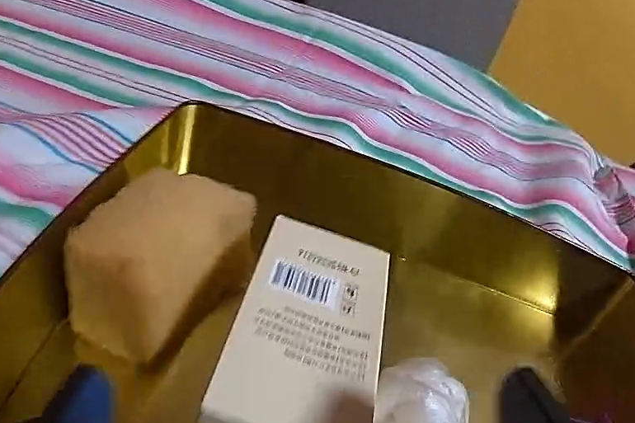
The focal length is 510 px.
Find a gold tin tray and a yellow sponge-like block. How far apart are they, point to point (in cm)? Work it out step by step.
Gold tin tray: at (486, 294), depth ~ 27.8 cm
Yellow sponge-like block: at (162, 249), depth ~ 17.4 cm
Offset across the image ~ 15.9 cm
Depth offset = 27.8 - 17.4 = 10.4 cm
Total distance = sqrt(offset across the image**2 + depth offset**2) = sqrt(15.9**2 + 10.4**2) = 19.0 cm
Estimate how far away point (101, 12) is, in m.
0.411
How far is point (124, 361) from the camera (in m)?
0.191
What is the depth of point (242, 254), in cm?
22.0
